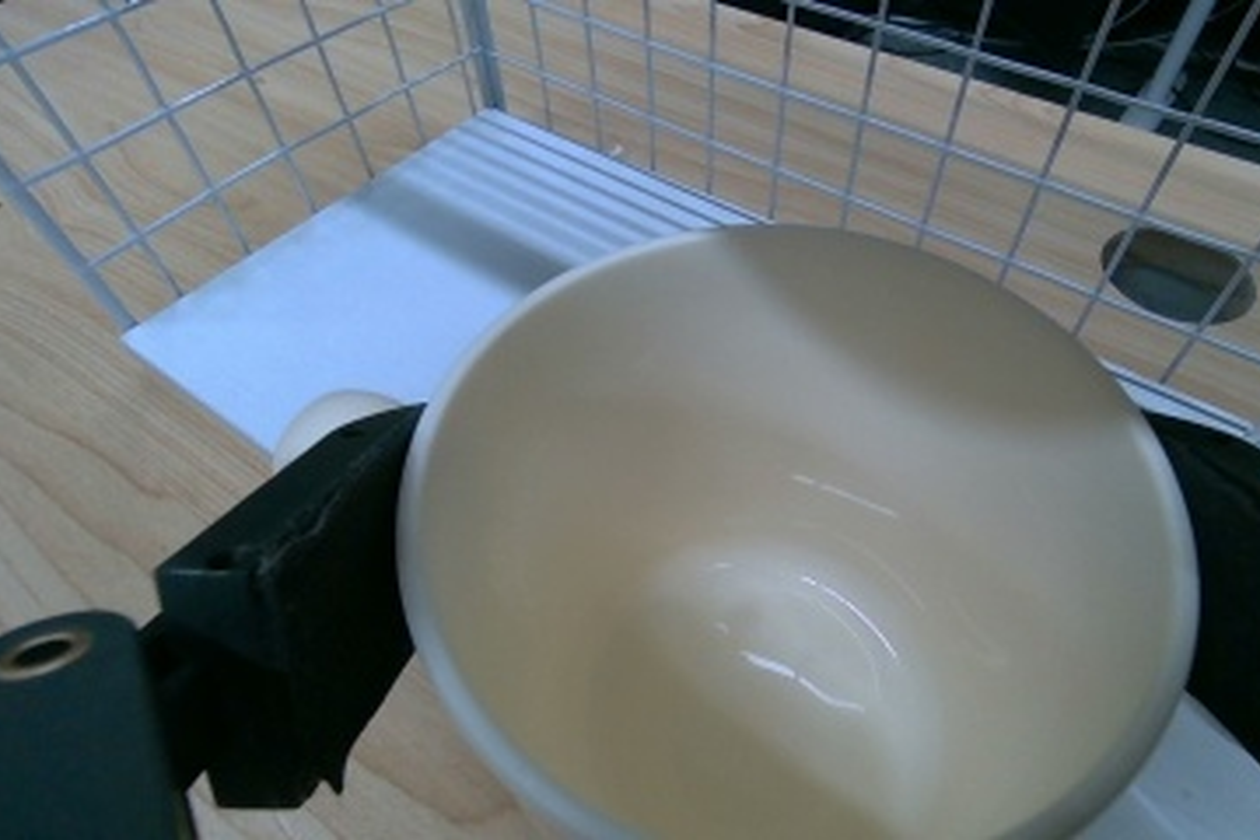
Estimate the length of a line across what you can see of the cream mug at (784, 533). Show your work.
Actual span ≈ 7.9 cm
Opposite edges: (400, 533), (1188, 533)
Span in the image = 1188 − 400 = 788 px
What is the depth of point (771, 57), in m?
0.349
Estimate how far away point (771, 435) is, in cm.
11.2
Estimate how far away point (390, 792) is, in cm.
16.0
